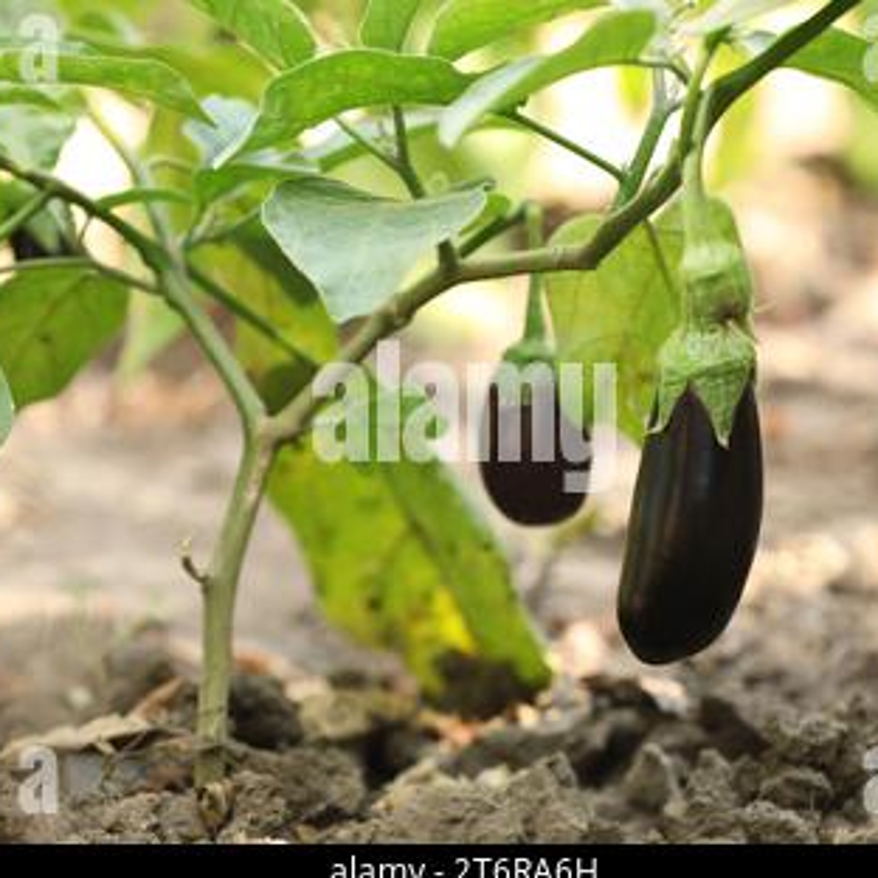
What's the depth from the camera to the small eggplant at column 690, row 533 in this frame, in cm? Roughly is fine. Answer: 104 cm.
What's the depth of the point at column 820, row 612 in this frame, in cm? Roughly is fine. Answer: 154 cm.
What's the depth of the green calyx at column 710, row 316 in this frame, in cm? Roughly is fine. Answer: 103 cm.
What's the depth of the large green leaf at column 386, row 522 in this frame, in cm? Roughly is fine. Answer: 137 cm.
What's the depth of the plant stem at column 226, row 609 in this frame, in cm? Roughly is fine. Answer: 118 cm.
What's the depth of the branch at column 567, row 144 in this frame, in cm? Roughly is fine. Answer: 107 cm.
